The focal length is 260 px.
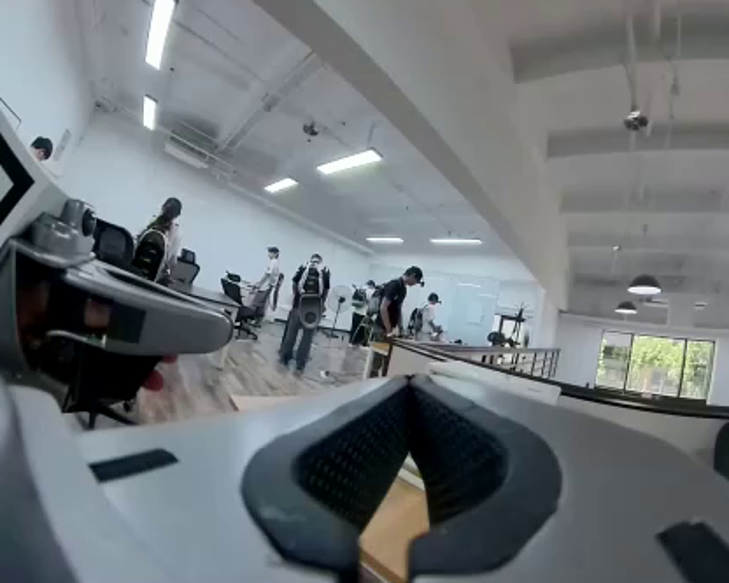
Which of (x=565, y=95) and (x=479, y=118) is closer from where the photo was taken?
(x=479, y=118)

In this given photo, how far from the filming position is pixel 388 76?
955mm

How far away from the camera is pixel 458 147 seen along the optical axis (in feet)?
4.568

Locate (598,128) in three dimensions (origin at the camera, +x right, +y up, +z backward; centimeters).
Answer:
(268.3, 183.5, -194.0)

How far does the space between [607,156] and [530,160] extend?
126.1cm

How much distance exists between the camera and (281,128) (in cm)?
382.2

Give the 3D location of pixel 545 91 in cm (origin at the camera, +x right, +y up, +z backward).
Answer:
(184.4, 206.0, -184.1)

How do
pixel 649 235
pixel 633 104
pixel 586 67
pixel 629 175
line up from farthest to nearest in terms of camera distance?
pixel 649 235 → pixel 629 175 → pixel 586 67 → pixel 633 104

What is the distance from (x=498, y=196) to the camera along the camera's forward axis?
1.871 metres

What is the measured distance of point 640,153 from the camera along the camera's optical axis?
1.845 meters

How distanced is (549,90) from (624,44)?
917 mm

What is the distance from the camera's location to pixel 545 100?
1952 millimetres

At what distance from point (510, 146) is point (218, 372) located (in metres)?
3.930

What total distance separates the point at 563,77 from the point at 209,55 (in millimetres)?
4123

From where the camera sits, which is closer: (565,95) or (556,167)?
(565,95)

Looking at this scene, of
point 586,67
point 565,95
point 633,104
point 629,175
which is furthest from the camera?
point 629,175

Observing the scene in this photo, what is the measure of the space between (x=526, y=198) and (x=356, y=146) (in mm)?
2771

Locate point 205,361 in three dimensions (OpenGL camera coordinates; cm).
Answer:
(-198.8, -91.0, -318.3)

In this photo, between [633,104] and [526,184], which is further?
[526,184]

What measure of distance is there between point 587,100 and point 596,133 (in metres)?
0.650

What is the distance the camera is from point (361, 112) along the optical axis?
3038 mm

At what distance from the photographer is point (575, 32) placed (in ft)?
3.553

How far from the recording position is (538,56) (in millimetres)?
1486
